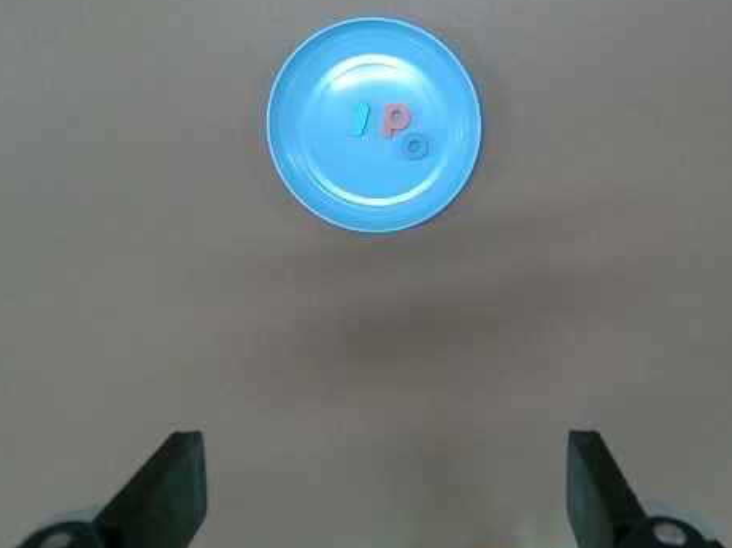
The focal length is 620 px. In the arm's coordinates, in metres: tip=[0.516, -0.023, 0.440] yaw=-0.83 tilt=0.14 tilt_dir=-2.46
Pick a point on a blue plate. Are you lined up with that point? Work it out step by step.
Blue plate: at (375, 118)
Where the gripper would land: (420, 171)
Error right in the image ≈ -0.041 m
Error up in the image ≈ 0.051 m
Image right, in the arm's axes = (cos(yaw), sin(yaw)) = (cos(-0.83), sin(-0.83)) = (0.675, -0.738)
Image up, in the arm's axes = (-sin(yaw), cos(yaw)) = (0.738, 0.675)
Move = error right * image right + error up * image up = -0.041 * (0.675, -0.738) + 0.051 * (0.738, 0.675) = (0.010, 0.065) m
Goal = tip + move = (0.516, -0.023) + (0.010, 0.065) = (0.526, 0.042) m
Distance to move = sqrt(0.010^2 + 0.065^2) = 0.066 m
Lined up (within 0.02 m)? 0.066 >= 0.02, so no
